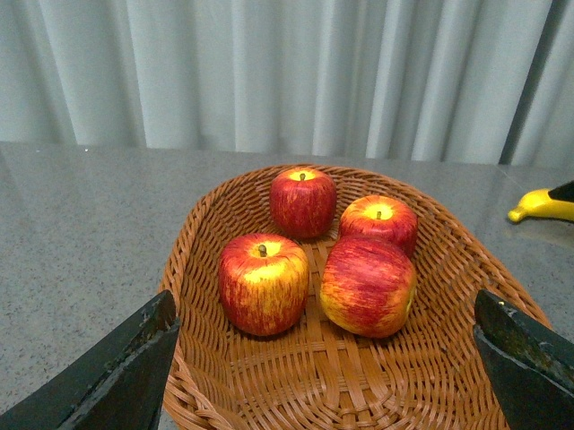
I'm trying to tell which is farther from the camera, point (187, 102) or point (100, 352).
Point (187, 102).
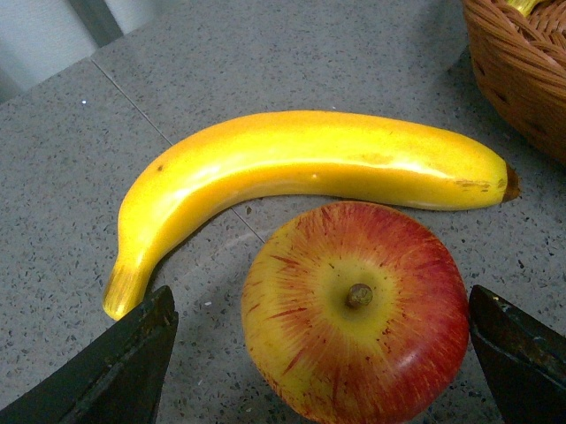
I'm trying to tell which is farther from the camera, point (125, 368) or point (69, 340).
Point (69, 340).
